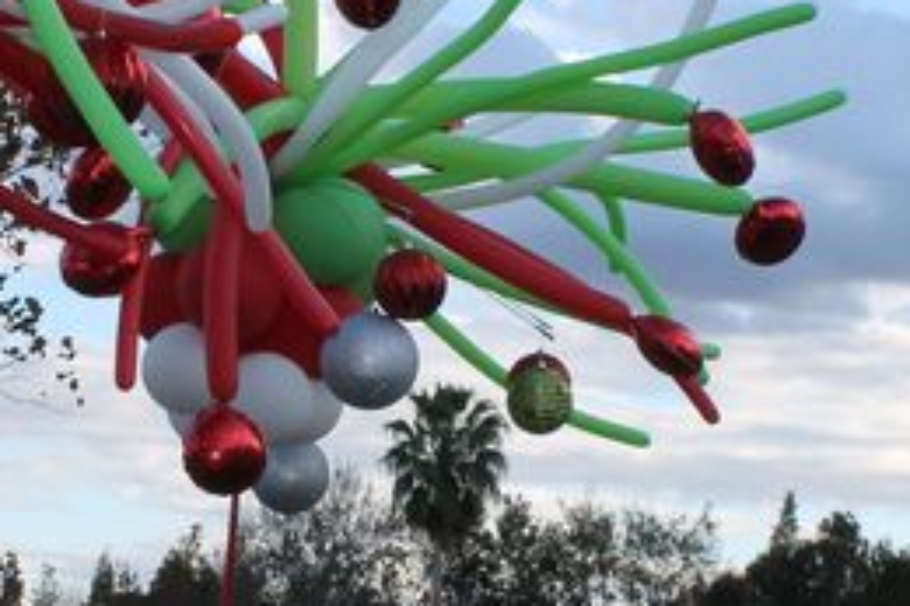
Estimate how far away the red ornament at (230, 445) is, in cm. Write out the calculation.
Endpoints: (225, 403), (225, 497)
Physical size ~ 27.8 cm
Size in the image = 497 - 403 = 94 px
Focal length ~ 2640 px
Distance = focal length * physical size / size in the image = 2640 * 27.8 / 94 = 780.8 cm
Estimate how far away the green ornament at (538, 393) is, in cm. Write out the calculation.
Endpoints: (541, 350), (541, 436)
Physical size ~ 32.0 cm
Size in the image = 436 - 350 = 86 px
Distance = focal length * physical size / size in the image = 2640 * 32.0 / 86 = 982.3 cm
